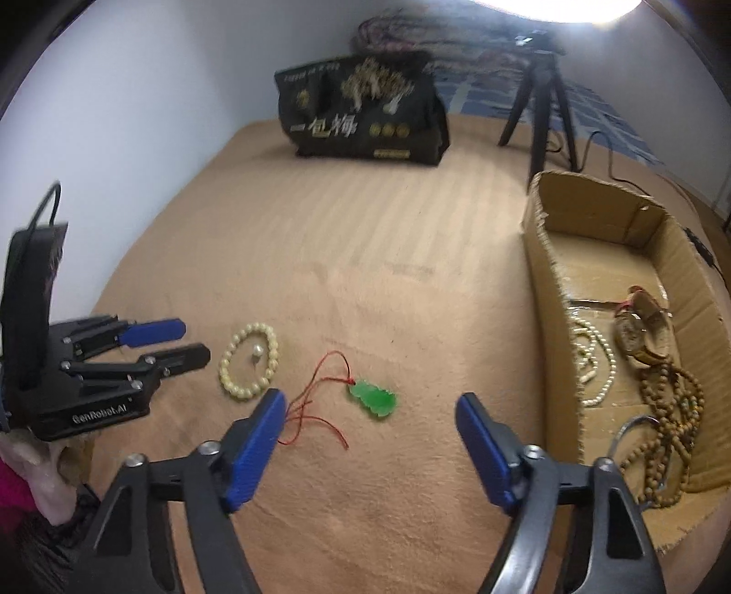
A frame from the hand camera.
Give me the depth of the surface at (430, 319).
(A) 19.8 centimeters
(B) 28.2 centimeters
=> (A) 19.8 centimeters
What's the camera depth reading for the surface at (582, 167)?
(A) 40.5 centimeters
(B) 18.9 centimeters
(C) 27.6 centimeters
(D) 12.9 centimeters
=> (C) 27.6 centimeters
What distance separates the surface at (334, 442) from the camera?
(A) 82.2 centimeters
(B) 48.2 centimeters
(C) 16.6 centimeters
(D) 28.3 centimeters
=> (C) 16.6 centimeters
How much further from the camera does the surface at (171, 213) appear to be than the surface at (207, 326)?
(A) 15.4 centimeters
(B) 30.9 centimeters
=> (A) 15.4 centimeters
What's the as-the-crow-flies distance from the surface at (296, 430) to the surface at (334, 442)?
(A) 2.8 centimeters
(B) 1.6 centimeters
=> (A) 2.8 centimeters
